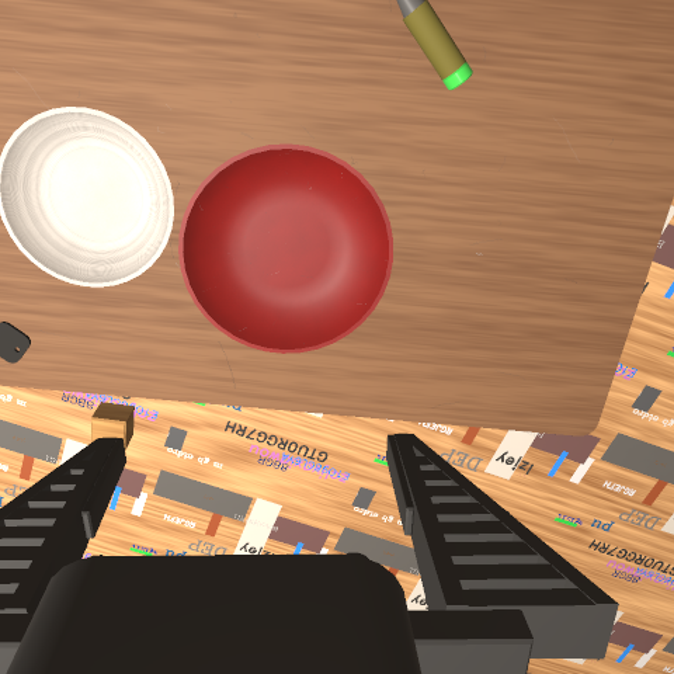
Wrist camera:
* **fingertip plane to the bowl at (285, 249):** 30 cm
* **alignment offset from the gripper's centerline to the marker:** right: 9 cm, up: 9 cm
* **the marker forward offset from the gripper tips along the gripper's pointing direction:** 28 cm
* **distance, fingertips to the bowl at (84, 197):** 33 cm
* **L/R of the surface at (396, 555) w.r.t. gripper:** right
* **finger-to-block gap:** 35 cm
